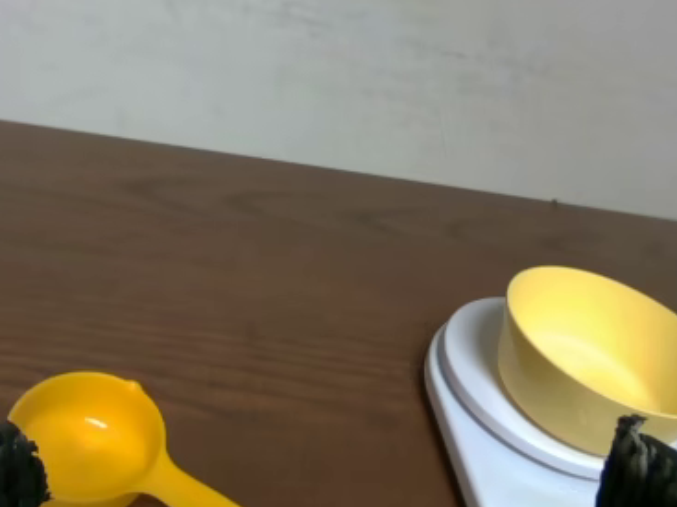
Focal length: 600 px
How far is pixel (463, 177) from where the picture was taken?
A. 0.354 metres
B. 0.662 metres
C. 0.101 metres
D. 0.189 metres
B. 0.662 metres
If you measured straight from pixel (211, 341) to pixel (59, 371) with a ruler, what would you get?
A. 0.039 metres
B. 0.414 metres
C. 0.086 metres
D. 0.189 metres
C. 0.086 metres
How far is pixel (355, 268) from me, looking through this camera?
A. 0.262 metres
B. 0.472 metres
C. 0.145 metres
B. 0.472 metres
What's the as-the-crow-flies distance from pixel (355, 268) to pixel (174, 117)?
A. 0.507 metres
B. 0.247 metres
B. 0.247 metres
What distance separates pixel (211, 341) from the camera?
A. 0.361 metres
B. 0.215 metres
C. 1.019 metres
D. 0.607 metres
A. 0.361 metres
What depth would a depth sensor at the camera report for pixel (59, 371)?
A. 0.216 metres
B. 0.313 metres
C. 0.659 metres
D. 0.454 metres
B. 0.313 metres
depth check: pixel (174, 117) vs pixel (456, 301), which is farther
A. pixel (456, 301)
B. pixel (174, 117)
B. pixel (174, 117)
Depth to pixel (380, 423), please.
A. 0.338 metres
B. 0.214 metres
A. 0.338 metres
